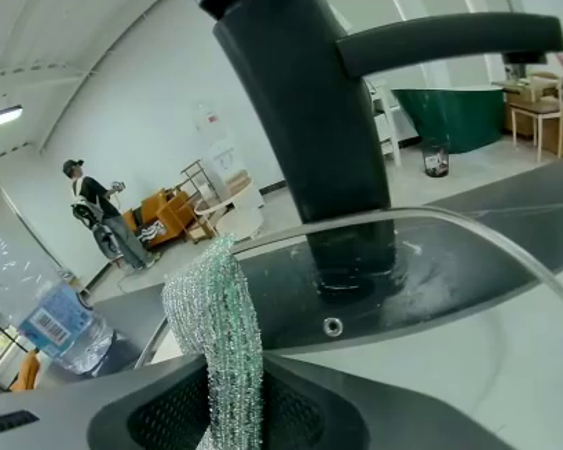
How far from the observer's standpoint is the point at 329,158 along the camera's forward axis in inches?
3.58

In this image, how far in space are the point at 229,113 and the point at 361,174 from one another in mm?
2610

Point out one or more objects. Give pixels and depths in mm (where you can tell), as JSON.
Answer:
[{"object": "cloth", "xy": [226, 362]}, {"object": "lid", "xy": [461, 285]}, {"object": "black faucet", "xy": [322, 127], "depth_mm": 84}]

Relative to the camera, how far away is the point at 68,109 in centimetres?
196.4

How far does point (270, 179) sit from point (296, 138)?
8.569ft

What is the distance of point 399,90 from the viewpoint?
1.73 metres

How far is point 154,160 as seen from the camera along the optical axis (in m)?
2.47

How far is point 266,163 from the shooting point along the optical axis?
8.349 feet

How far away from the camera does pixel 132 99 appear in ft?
6.80

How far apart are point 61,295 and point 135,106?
3049mm

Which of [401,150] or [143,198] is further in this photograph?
[143,198]

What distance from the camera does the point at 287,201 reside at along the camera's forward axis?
2266mm

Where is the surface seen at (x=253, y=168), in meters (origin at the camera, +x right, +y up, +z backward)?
(-0.329, 0.713, -2.581)

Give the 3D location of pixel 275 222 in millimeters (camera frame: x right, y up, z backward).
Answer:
(-50, 27, -1979)

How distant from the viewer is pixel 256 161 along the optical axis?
8.339 ft

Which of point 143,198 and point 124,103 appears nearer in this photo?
point 124,103

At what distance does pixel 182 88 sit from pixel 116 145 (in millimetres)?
1288

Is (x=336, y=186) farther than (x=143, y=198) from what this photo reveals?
No
